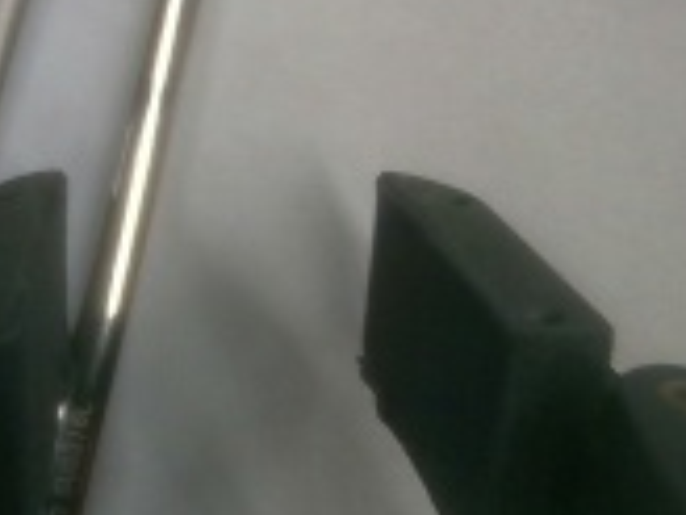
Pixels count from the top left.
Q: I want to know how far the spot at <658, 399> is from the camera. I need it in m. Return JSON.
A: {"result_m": 0.074}
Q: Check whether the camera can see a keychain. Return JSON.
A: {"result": false}
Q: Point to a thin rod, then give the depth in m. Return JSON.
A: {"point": [173, 73], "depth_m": 0.114}
